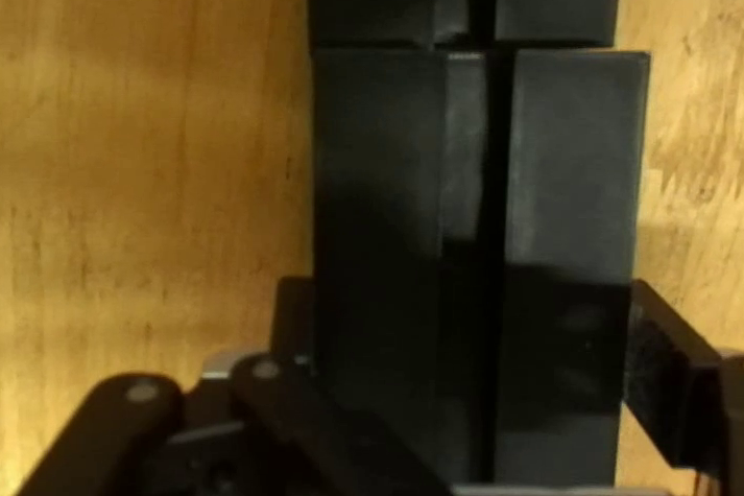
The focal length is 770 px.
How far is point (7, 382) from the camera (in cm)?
18.7
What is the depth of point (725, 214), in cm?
18.9
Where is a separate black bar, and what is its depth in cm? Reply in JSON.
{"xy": [576, 133], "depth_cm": 13.6}
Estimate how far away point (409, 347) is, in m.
0.144
